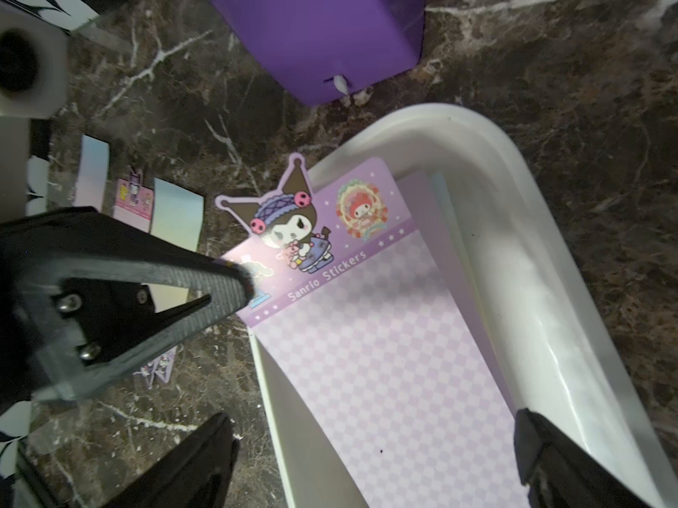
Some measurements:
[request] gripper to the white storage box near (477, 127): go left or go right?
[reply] Right.
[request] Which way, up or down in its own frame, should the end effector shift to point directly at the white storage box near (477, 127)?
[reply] Up.
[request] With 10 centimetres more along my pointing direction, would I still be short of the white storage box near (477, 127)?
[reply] No.
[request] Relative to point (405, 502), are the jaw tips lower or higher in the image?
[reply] Higher.
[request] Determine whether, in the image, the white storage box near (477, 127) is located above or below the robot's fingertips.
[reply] Above.
